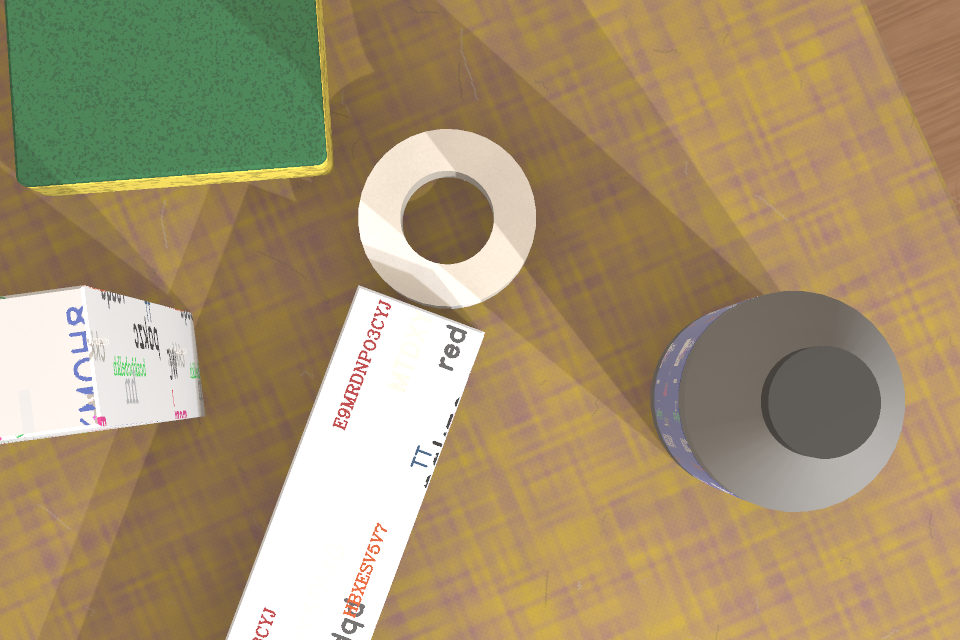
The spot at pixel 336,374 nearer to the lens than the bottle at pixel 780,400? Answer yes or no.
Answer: no
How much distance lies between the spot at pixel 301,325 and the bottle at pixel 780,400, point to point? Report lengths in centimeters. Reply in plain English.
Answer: The 3D distance between the spot at pixel 301,325 and the bottle at pixel 780,400 comes to 21.1 centimeters.
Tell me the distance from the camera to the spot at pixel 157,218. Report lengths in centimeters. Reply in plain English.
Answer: In camera coordinates, the spot at pixel 157,218 has a depth of 63.9 centimeters.
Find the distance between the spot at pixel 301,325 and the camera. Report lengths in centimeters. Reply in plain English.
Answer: The z-distance from the camera to the spot at pixel 301,325 is 63.7 centimeters.
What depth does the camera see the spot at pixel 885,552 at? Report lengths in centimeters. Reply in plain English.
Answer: From the lens, the spot at pixel 885,552 is about 63.4 centimeters away.
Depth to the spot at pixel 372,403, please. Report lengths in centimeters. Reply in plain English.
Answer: The spot at pixel 372,403 sits 59.8 centimeters from the camera.
